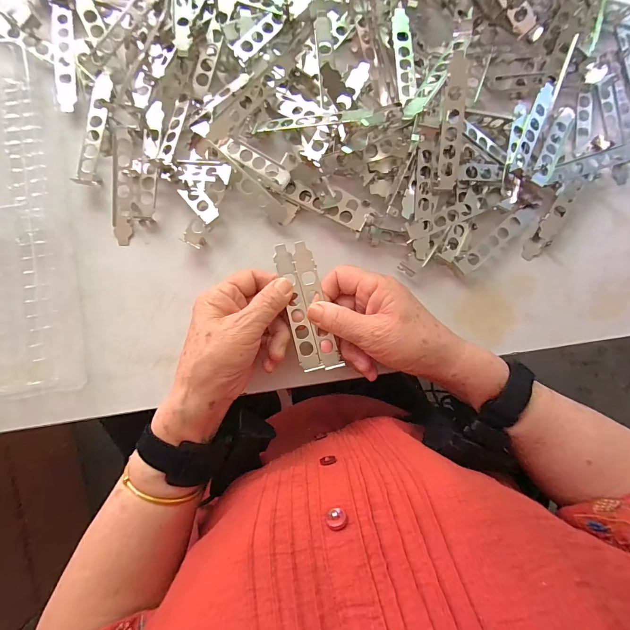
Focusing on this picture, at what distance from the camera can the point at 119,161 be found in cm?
34.1

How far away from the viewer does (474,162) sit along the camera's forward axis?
34.6 cm

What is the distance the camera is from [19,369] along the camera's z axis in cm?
32.1

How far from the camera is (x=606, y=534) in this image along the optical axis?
0.246 m

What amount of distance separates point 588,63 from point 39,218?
0.598m

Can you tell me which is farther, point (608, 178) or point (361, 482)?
point (608, 178)

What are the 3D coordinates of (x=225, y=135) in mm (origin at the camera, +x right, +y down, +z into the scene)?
(-90, -180, 338)

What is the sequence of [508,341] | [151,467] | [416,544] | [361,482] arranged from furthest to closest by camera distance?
1. [508,341]
2. [151,467]
3. [361,482]
4. [416,544]

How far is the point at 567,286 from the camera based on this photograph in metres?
0.365

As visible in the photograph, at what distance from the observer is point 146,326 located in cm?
33.8

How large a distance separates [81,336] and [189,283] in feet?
0.383

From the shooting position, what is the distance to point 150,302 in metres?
0.341

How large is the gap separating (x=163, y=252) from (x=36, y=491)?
2.590 feet

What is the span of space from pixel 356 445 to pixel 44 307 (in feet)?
1.075

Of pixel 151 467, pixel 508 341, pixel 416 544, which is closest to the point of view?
pixel 416 544

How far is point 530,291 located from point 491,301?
44 millimetres

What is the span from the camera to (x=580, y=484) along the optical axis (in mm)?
273

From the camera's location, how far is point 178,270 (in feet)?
1.133

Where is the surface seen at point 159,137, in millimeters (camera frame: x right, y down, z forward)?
(-157, -180, 341)

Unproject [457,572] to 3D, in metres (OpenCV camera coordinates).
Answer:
(0.068, 0.123, 0.161)

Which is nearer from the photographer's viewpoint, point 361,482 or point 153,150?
point 361,482

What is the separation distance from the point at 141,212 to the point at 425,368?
308 millimetres
